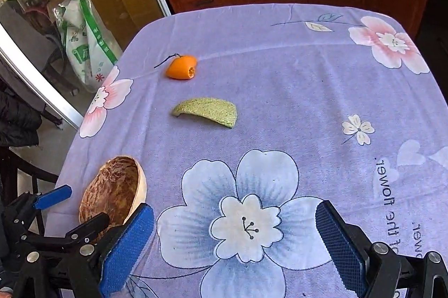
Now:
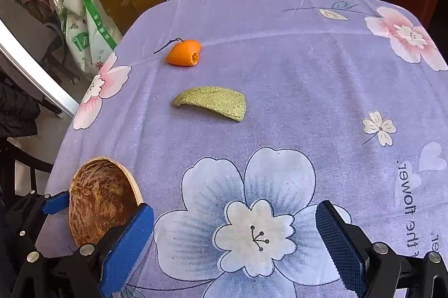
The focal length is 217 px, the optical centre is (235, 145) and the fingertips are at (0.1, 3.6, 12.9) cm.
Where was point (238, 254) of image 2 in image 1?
[231, 242]
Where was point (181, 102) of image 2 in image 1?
[179, 111]
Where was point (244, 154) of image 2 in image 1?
[235, 156]
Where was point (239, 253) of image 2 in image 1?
[233, 241]
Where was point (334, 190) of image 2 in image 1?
[316, 185]
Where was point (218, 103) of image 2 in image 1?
[212, 112]
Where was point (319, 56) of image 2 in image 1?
[303, 67]
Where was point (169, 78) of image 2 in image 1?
[168, 90]
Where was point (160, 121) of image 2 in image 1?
[161, 129]
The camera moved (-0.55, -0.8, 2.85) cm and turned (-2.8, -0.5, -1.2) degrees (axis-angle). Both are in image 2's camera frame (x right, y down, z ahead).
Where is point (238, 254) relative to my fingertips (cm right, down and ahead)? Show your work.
Same point in image 1: (231, 242)
Lens distortion: large, but it has little effect on this depth
With the camera's turn undone = (231, 242) rotated by (2.8, 0.5, 1.2) degrees = (231, 229)
Parallax in y = 229 − 254 = -25 px
Pixels from centre = 229 − 145 = 84 px
Depth = (focal length × move down − pixels from centre × move ahead) / parallax = (217 × (-0.8) − 84 × 2.85) / (-25) = (-173.6 − 239.4) / (-25) = -413 / (-25) = 16.5 cm
Right of the camera ≈ 0.2 cm
Down from the camera ≈ 9.1 cm
From the fingertips = (right, down, depth) − fingertips = (0.2, 9.1, 16.5) − (0.1, 3.6, 12.9) = (0.1, 5.5, 3.6) cm
Between the fingers? no
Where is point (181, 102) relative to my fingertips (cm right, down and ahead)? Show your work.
Same point in image 1: (179, 111)
Lens distortion: small
With the camera's turn undone = (179, 111) rotated by (2.8, 0.5, 1.2) degrees = (181, 99)
Parallax in y = 99 − 102 = -3 px, too small to triangulate
Estimated depth ≈ 21.7 cm
Right of the camera ≈ -5.6 cm
Down from the camera ≈ -4.6 cm
From the fingertips = (right, down, depth) − fingertips = (-5.6, -4.6, 21.7) − (0.1, 3.6, 12.9) = (-5.7, -8.2, 8.8) cm
Between the fingers? no
